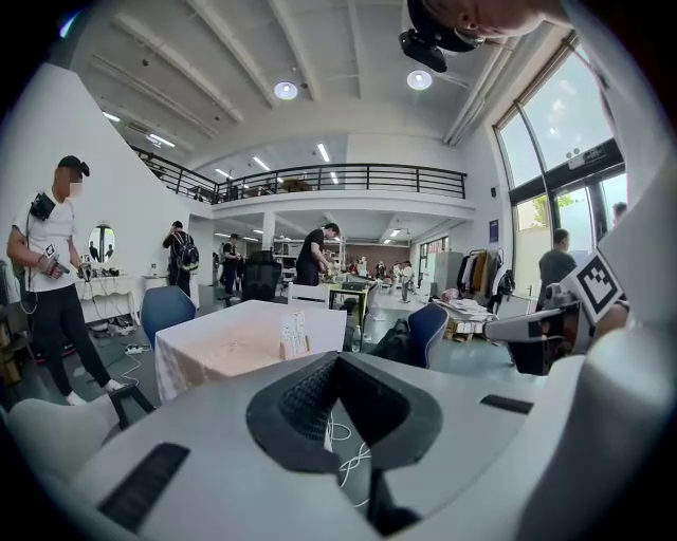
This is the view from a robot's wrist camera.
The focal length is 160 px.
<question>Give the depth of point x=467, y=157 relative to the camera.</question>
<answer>Roughly 116.0 inches.</answer>
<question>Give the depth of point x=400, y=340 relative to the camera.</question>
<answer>Roughly 32.7 inches.</answer>
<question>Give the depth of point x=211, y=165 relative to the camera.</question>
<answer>Roughly 198.6 inches.</answer>
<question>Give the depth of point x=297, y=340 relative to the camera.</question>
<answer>Roughly 18.9 inches.</answer>
